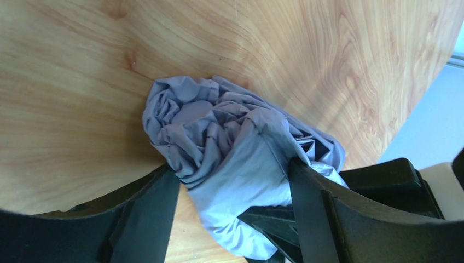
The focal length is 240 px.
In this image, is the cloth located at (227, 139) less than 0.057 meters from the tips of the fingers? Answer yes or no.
Yes
